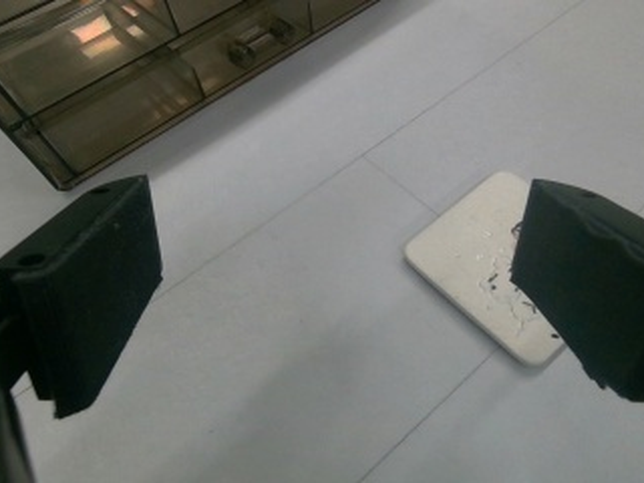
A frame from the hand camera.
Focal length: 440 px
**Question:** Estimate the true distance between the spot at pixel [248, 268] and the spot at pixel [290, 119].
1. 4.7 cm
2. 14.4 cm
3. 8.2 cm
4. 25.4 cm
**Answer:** 3

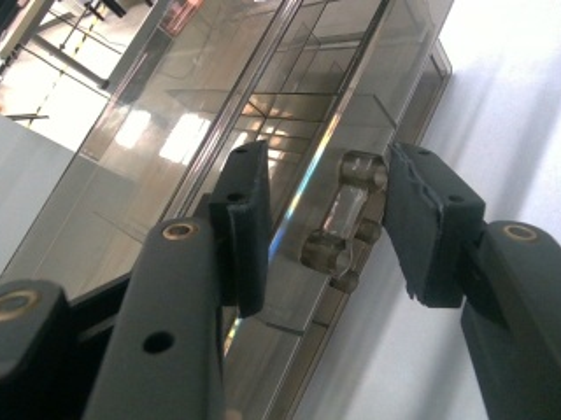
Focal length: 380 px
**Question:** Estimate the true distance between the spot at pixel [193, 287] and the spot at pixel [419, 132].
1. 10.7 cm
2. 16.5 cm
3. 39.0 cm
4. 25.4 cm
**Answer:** 2

